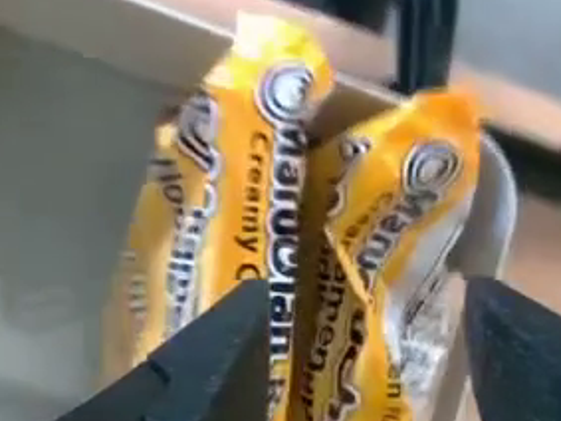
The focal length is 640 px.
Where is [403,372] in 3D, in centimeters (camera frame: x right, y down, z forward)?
(3.3, 4.3, 17.0)

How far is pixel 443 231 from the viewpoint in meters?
0.170

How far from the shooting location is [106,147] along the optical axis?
0.810ft

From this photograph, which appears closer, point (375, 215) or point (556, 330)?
point (556, 330)

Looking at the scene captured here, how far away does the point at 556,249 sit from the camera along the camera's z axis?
278 millimetres

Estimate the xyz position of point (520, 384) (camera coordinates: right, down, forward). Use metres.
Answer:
(0.031, 0.022, 0.082)

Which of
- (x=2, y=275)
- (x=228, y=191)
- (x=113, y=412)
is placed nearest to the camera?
(x=113, y=412)

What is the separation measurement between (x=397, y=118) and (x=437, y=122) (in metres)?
0.010

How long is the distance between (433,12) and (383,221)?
0.096 m

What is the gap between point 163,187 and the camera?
6.61 inches

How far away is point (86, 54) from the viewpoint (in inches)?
9.52

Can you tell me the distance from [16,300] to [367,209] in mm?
145

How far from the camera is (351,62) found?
25.1 cm

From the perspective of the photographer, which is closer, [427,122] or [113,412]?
[113,412]

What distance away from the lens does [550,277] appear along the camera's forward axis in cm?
27.9

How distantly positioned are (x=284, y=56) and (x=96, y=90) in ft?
0.373

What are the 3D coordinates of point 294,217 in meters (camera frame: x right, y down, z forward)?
(0.004, 0.002, 0.157)

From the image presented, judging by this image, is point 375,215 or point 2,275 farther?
point 2,275

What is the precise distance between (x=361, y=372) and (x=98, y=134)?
140 millimetres

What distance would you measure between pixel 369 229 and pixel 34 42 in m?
0.151

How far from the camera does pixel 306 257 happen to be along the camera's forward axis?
0.172m

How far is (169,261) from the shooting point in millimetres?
162

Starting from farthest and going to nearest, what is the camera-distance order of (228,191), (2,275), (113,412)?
1. (2,275)
2. (228,191)
3. (113,412)
